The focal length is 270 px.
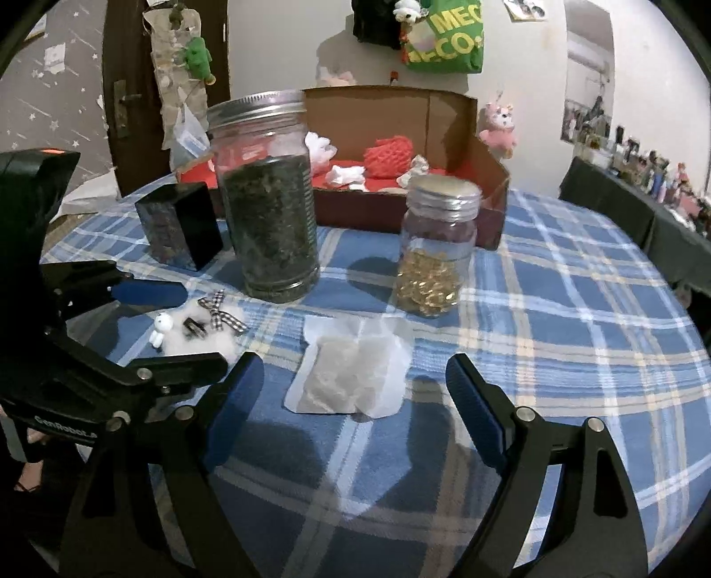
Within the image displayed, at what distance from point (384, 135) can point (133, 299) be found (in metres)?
0.431

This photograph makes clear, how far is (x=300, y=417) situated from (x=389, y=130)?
44.5cm

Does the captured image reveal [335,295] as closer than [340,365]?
No

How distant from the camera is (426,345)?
0.146 m

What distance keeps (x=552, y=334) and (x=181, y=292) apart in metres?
0.261

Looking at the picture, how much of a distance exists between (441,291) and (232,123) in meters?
0.146

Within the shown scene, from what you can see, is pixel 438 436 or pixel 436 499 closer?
pixel 436 499

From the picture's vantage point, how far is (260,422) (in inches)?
4.37

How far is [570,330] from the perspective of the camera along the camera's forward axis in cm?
14.6

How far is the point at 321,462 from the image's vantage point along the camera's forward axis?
9.7 centimetres

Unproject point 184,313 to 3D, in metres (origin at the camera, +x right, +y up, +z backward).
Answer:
(-0.107, -0.019, -0.150)

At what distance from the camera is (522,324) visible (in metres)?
0.154

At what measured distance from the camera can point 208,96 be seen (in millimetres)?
1058

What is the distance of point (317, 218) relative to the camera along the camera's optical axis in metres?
0.251

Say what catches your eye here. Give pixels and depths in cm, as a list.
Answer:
- flat white pouch [351,369]: 13.1 cm
- smaller jar [438,249]: 14.2 cm
- open cardboard box [445,120]: 37.2 cm

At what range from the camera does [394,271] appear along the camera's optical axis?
7.97 inches

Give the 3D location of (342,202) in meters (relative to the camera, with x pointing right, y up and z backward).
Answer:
(-0.009, 0.070, -0.231)

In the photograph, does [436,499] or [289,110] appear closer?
[436,499]
